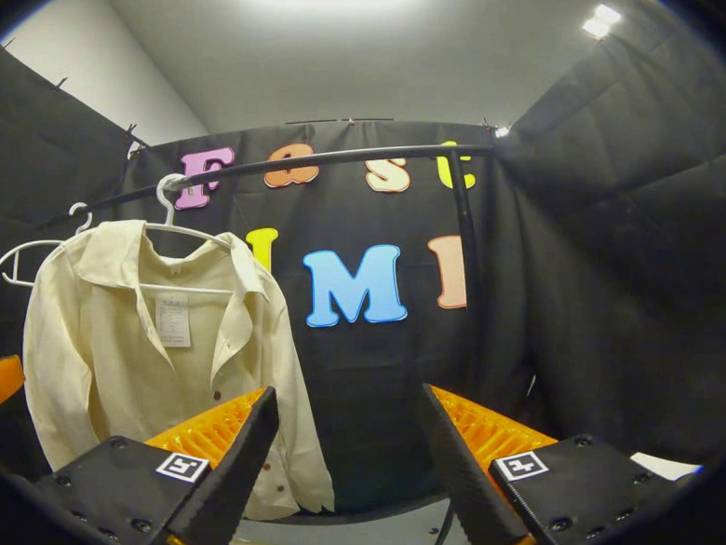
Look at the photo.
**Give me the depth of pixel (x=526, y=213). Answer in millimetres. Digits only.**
927

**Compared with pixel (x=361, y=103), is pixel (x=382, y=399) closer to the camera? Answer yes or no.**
Yes.

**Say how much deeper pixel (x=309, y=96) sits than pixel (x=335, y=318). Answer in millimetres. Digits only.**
1158

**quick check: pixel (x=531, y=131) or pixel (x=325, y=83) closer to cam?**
pixel (x=531, y=131)

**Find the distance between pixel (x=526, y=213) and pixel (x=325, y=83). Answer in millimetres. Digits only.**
2018

